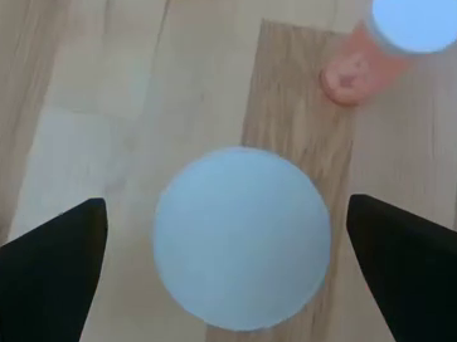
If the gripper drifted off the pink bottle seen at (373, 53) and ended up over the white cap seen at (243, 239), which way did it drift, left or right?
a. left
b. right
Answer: a. left
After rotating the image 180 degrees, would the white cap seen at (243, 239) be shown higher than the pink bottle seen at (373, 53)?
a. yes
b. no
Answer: a. yes
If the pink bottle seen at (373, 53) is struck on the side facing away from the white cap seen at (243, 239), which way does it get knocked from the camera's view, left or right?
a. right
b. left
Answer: b. left
